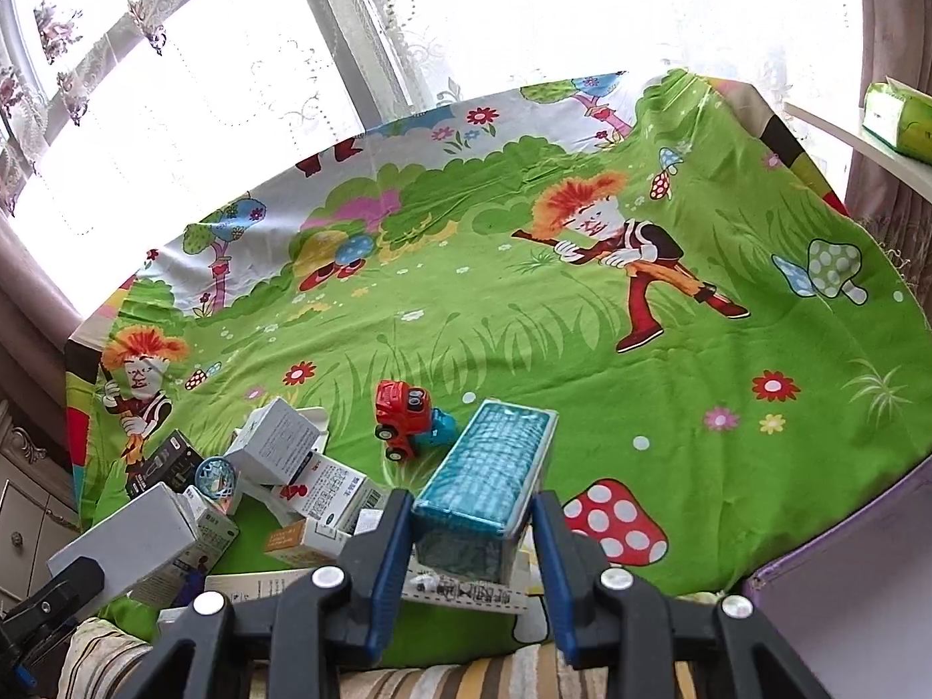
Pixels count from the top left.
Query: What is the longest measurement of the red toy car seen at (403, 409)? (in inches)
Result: 2.0 in.
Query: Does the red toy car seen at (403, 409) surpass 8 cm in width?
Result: No.
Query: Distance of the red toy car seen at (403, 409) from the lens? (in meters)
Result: 0.241 m.
